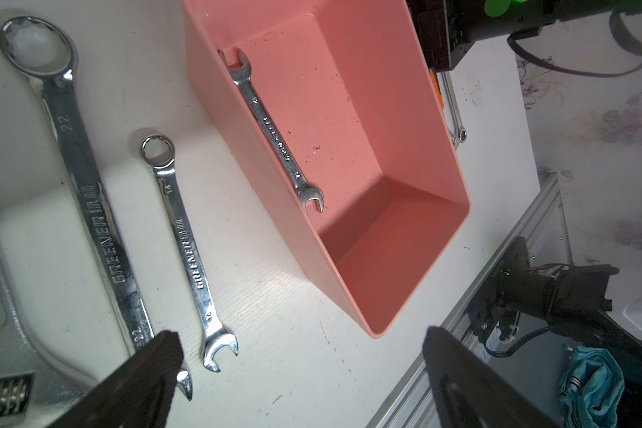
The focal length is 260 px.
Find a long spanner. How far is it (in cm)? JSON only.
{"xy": [220, 337], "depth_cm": 20.5}
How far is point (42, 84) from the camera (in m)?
0.15
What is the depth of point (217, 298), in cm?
20.7
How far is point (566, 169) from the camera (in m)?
0.57
